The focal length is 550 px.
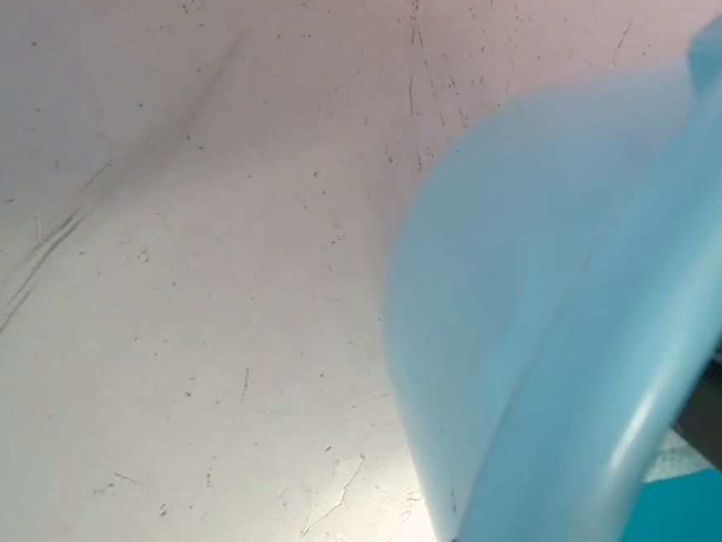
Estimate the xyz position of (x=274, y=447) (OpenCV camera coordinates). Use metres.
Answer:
(-0.036, 0.077, 0.281)

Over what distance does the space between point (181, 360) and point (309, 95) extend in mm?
128

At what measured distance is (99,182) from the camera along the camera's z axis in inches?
10.76

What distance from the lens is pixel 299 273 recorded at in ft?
0.93

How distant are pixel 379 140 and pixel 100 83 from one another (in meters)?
0.12

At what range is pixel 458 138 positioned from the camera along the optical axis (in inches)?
11.77

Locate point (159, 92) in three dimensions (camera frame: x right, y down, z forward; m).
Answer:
(-0.083, -0.074, 0.278)

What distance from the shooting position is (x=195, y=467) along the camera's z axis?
276 millimetres

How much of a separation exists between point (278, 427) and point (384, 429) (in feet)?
0.16

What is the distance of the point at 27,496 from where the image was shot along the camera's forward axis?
0.27 meters

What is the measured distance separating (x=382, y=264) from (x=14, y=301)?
14.6 cm

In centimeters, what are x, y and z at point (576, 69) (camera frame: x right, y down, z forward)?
(13.0, -11.6, 31.4)

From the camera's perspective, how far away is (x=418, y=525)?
290 mm

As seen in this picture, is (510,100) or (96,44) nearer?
(96,44)

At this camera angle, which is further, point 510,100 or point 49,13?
point 510,100

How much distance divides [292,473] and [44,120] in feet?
0.57

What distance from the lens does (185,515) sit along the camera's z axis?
27.5 centimetres

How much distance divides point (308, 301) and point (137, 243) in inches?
2.90

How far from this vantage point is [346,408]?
28.6 centimetres

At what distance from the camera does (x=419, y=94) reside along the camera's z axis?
0.30m
